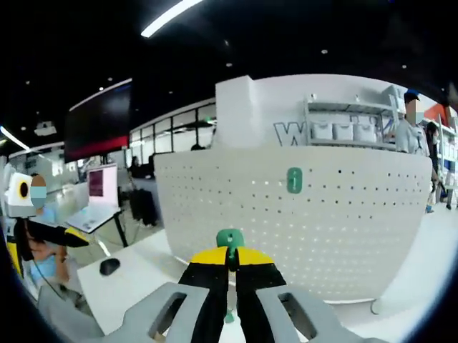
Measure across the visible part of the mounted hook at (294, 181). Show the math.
Actual size ≈ 4.5 cm
Endpoints: (294, 167), (294, 194)
Size in pixels = 194 - 167 = 27 px
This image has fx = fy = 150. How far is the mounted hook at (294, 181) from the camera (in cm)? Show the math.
Depth = focal length · actual size / size in pixels = 150 · 4.5 / 27 = 25.0 cm
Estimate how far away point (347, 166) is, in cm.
19.1
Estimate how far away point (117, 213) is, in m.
0.61
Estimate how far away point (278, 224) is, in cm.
26.7
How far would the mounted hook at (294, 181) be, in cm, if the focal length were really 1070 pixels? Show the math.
Depth = focal length · actual size / size in pixels = 1070 · 4.5 / 27 = 178.3 cm
